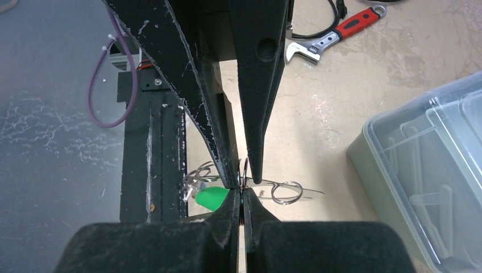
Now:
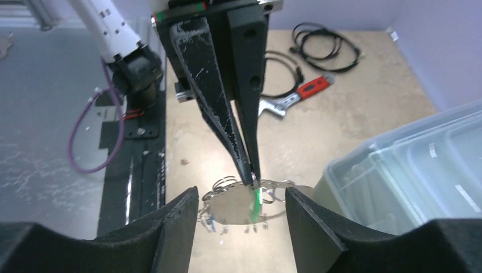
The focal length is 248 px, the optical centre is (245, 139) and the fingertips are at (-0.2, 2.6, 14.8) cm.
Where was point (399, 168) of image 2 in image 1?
[468, 129]
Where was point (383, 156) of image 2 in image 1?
[446, 114]
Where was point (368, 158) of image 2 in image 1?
[424, 116]
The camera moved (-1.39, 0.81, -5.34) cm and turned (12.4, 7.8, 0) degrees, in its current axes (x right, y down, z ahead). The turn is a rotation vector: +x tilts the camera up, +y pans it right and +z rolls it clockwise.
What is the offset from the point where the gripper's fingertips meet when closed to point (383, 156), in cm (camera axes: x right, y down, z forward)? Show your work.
Match in image 1: (446, 114)
Lens distortion: small, but there's too little parallax to triangulate reliably
Depth ≈ 32.2 cm
Right of the camera ≈ 18.1 cm
Down from the camera ≈ 2.2 cm
From the fingertips = (right, down, depth) − fingertips = (18.1, 2.2, 32.2) − (-0.2, 2.6, 14.8) = (18.3, -0.4, 17.4) cm
Would closing now pinch that exact spot? no
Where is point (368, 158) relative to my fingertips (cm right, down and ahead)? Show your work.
Match in image 1: (424, 116)
Lens distortion: small, but there's too little parallax to triangulate reliably
Depth ≈ 33.5 cm
Right of the camera ≈ 16.8 cm
Down from the camera ≈ 2.6 cm
From the fingertips = (right, down, depth) − fingertips = (16.8, 2.6, 33.5) − (-0.2, 2.6, 14.8) = (17.0, 0.0, 18.7) cm
Would closing now pinch that exact spot? no
